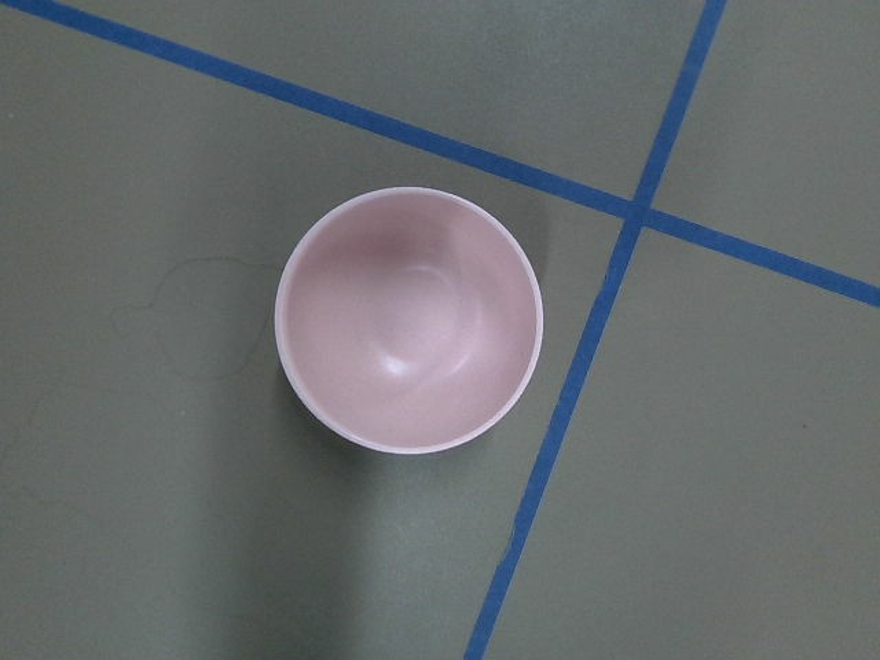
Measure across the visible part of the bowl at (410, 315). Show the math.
Real size ≈ 12.4 cm
Opposite edges: (409, 187), (409, 453)
Size in pixels = 453 - 187 = 266 px
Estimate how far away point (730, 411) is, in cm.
34.8
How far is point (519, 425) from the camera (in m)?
0.349
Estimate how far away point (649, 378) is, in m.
0.347
